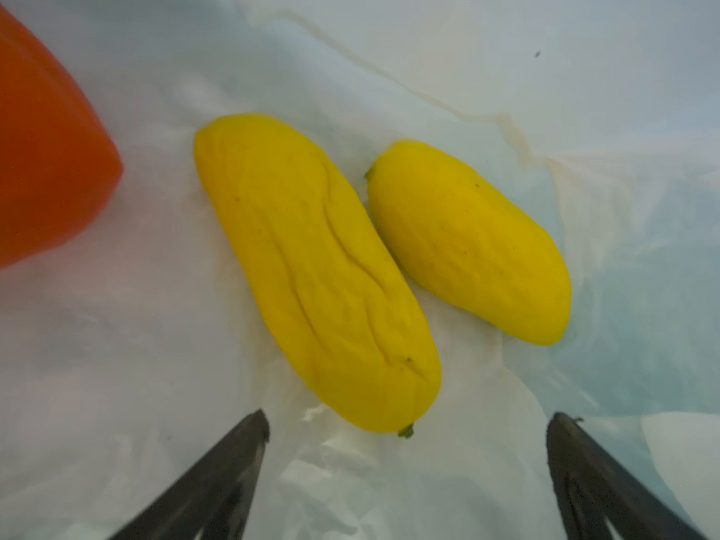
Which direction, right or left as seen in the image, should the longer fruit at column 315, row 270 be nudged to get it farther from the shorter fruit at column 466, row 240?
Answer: left
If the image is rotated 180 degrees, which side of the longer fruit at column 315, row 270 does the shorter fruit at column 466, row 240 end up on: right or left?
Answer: left
